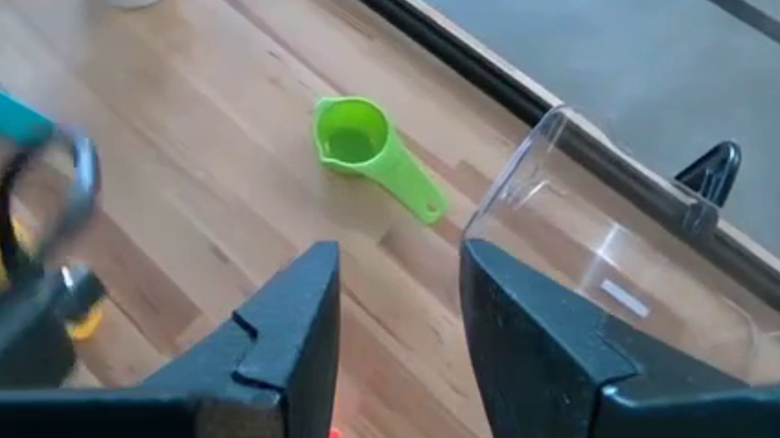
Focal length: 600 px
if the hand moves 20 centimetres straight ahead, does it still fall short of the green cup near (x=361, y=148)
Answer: yes
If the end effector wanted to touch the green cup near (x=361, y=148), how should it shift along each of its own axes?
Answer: left by 0.1 centimetres; down by 12.2 centimetres; forward by 41.1 centimetres
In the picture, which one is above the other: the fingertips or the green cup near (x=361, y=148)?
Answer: the green cup near (x=361, y=148)
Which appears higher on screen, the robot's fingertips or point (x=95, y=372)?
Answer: the robot's fingertips
